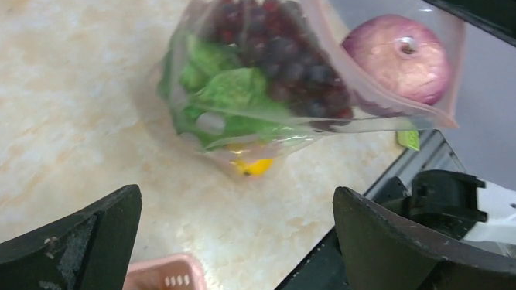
Would a person carrying the pink perforated plastic basket at (170, 275) over to the bag at (278, 80) have to move it toward the right or the left side of the photo?

right

Take the pink perforated plastic basket at (170, 275) as the reference point: in the frame, is the bag at (278, 80) up or down from it?

up

